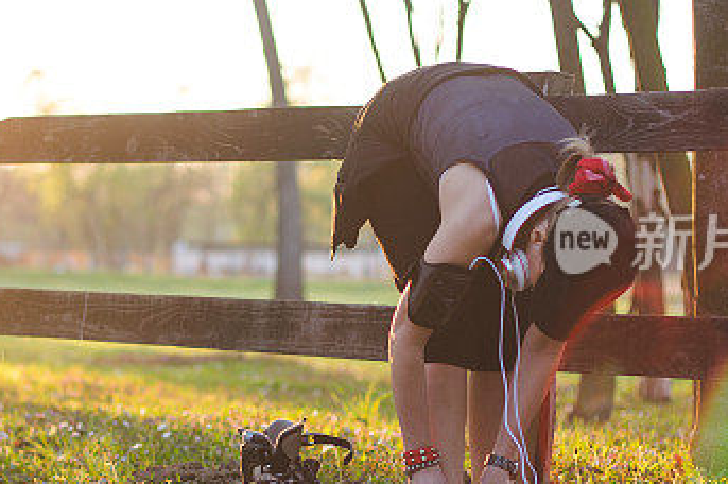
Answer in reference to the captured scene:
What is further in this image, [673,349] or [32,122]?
[32,122]

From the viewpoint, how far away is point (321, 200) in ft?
235

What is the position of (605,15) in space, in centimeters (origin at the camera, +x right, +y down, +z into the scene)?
(184, -175, 968)

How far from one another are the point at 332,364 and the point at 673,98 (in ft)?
46.2

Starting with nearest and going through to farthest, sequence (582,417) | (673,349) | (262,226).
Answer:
(673,349) → (582,417) → (262,226)

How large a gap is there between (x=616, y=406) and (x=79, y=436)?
220 inches

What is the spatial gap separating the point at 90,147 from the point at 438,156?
1.99m

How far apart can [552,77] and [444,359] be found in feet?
3.91

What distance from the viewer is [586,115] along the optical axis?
4530 mm

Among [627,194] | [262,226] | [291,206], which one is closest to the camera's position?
[627,194]

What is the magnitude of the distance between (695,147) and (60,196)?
68194mm

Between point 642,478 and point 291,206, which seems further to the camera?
point 291,206

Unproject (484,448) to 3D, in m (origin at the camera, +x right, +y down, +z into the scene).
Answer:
(0.41, 0.72, 4.29)

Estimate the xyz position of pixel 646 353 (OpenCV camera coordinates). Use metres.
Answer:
(0.98, 0.39, 4.44)

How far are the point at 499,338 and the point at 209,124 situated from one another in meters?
1.63

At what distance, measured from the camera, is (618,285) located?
3.67m

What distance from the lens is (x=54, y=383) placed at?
10950mm

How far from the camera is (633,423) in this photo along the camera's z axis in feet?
28.0

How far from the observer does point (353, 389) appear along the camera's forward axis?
446 inches

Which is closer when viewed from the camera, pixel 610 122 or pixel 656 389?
pixel 610 122

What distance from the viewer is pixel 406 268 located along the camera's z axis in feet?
13.8

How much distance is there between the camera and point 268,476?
4203mm

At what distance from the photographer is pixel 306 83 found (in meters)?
26.2
